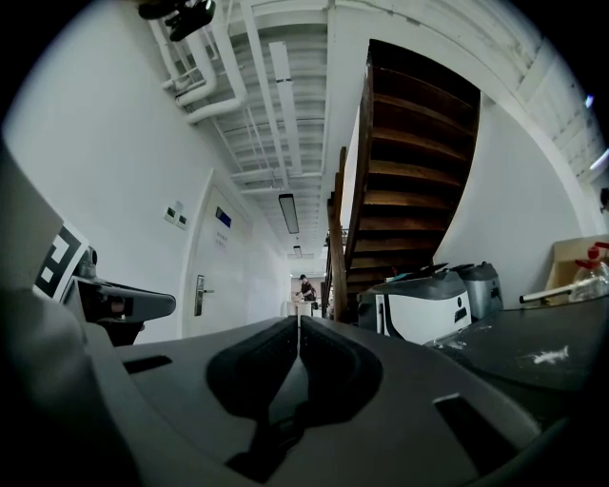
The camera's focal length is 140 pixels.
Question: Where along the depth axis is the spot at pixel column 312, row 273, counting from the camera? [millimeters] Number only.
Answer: 4559

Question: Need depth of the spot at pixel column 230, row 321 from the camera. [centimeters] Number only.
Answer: 141.2

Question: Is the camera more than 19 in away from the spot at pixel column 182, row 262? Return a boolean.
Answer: true

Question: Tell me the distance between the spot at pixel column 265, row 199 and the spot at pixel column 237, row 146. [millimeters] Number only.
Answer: 1003

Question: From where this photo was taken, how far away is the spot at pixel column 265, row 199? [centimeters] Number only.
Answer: 229.1

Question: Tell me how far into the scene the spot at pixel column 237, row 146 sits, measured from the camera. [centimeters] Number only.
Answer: 135.3

